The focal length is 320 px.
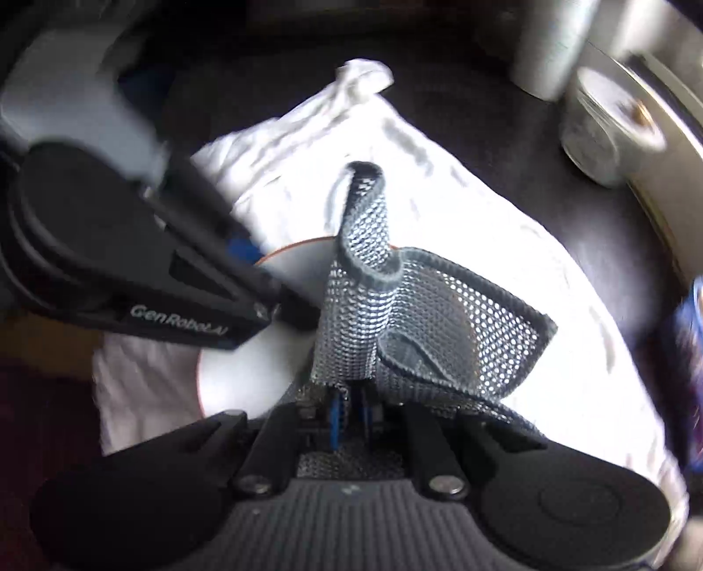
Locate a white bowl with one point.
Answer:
(237, 378)

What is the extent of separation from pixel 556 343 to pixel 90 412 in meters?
0.335

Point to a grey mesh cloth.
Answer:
[382, 308]

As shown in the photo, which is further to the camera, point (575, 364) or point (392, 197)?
point (392, 197)

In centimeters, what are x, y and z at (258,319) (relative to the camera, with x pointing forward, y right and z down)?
(9.8, -2.9, 0.3)

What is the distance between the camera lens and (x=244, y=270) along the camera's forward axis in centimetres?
10.7

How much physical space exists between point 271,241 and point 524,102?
32.8 cm

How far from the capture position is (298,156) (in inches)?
9.11

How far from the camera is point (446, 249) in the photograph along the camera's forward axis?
21.1 cm

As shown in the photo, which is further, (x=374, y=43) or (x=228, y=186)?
(x=374, y=43)

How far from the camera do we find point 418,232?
216 mm

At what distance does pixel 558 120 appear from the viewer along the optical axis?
0.276 m

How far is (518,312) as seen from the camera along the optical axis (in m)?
0.095

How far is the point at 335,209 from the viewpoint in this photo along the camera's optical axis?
223 mm

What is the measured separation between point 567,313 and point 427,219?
0.120 m

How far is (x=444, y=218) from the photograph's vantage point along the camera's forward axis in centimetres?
22.0

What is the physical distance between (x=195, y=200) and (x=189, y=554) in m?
0.126

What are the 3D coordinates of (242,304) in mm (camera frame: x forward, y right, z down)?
(93, -32, -2)

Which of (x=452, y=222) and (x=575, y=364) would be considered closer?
(x=575, y=364)
